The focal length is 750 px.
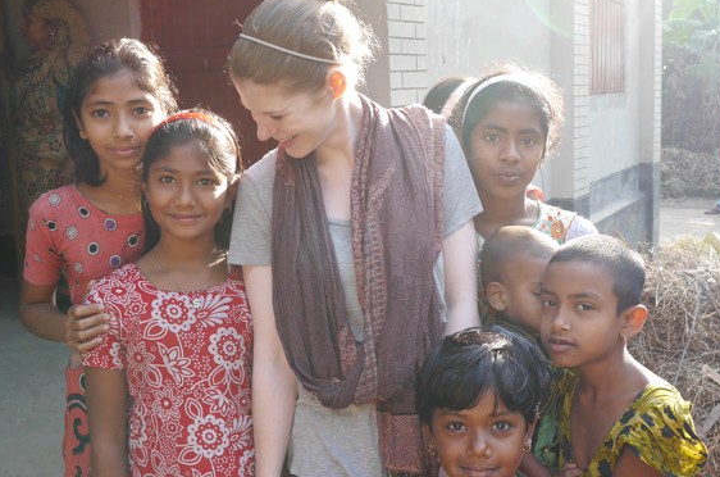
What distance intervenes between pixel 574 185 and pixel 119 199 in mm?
6061

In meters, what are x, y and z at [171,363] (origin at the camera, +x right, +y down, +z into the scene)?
(-0.50, 0.33, 1.99)

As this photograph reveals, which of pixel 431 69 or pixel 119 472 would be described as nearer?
pixel 119 472

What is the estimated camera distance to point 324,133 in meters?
1.88

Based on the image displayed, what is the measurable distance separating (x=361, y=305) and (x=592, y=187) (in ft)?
25.1

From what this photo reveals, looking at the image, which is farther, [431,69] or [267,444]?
[431,69]

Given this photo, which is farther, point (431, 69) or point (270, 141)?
point (431, 69)

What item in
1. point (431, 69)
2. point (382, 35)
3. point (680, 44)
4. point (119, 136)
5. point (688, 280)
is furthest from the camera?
point (680, 44)

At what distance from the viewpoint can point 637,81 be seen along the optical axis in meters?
10.8

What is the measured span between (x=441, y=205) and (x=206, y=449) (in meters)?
0.90

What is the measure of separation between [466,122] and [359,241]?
2.29ft

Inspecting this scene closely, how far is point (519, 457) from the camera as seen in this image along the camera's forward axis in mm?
1804

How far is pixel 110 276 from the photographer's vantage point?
6.78 feet

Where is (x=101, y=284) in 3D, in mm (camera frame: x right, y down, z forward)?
(-698, 123, 2034)

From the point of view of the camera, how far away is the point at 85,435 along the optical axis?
223cm

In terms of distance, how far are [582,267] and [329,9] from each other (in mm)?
897

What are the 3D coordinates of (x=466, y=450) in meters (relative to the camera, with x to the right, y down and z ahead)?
(0.25, 0.50, 1.78)

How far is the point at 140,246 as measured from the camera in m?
2.29

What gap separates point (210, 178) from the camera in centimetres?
207

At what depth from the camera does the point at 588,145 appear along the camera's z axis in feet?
27.1

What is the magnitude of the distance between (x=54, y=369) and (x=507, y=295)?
154 inches

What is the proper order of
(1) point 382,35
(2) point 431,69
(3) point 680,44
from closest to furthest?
(1) point 382,35, (2) point 431,69, (3) point 680,44

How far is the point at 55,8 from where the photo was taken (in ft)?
17.2
